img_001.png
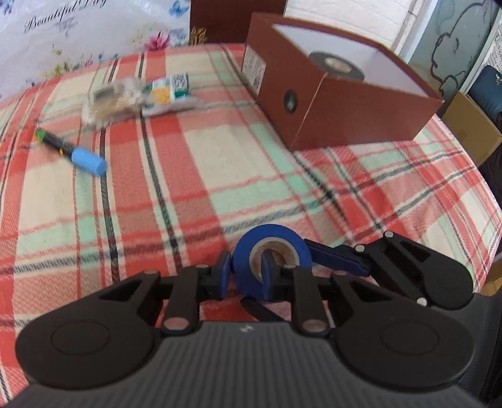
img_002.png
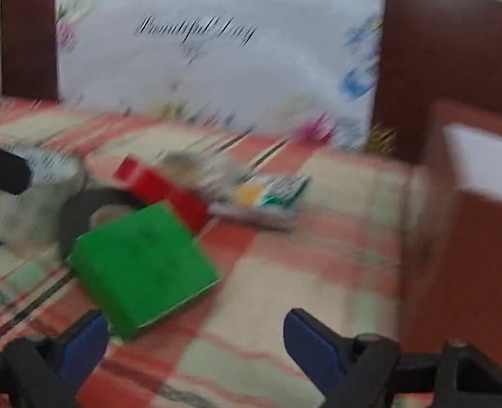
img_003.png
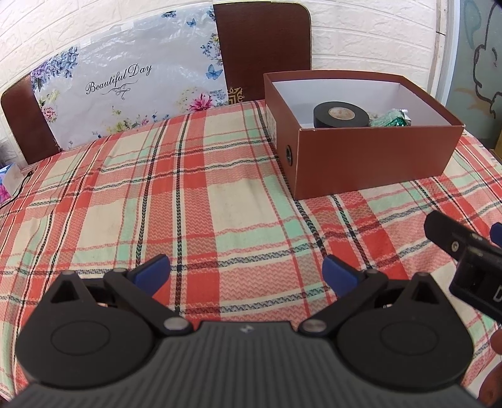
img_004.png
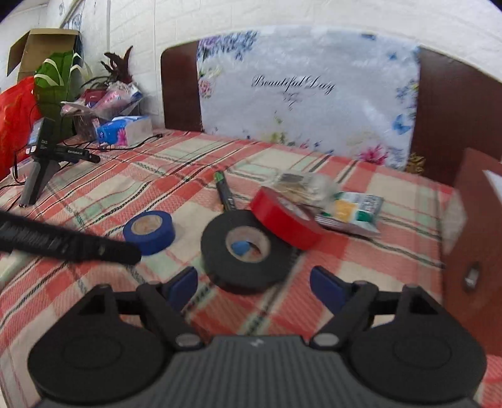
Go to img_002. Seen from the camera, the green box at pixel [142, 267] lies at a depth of 0.202 metres.
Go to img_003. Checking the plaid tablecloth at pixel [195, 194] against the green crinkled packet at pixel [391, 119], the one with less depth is the green crinkled packet.
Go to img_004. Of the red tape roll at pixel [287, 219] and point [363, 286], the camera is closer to point [363, 286].
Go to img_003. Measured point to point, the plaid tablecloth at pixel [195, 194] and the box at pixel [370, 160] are 0.225 metres apart.
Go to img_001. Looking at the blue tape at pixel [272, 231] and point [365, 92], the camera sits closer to the blue tape at pixel [272, 231].
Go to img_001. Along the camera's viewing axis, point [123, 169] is 0.198 metres out.
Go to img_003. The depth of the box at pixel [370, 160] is 0.244 metres.
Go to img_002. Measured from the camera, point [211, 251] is 0.268 metres away.
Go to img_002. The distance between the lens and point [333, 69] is 0.457 metres.
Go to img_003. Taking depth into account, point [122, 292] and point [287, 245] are 0.193 metres apart.
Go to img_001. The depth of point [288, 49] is 0.199 metres.
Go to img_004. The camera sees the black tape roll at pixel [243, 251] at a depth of 0.189 metres.
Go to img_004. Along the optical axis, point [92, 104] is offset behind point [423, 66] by 0.252 metres.
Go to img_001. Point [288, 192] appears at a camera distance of 0.217 metres.
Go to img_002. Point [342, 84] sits 0.461 metres from the camera.
